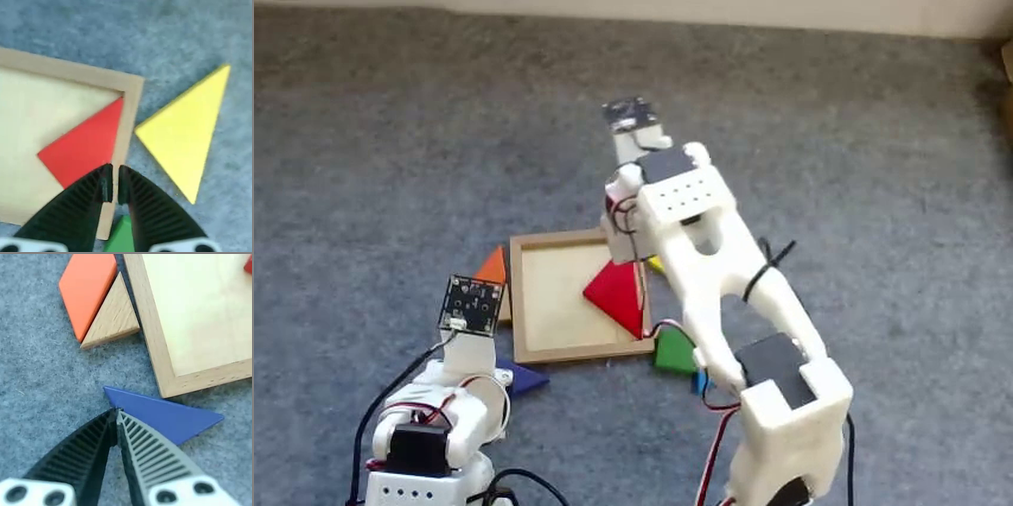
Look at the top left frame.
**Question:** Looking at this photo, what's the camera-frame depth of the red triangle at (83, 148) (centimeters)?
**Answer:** 15.2 centimeters

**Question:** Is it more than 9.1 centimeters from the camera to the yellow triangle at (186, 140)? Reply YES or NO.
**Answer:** YES

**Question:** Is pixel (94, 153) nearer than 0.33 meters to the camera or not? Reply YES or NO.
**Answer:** YES

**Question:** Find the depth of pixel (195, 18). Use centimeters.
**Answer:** 13.7 centimeters

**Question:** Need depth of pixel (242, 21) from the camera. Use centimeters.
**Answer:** 13.6 centimeters

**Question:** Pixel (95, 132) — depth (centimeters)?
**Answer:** 14.9 centimeters

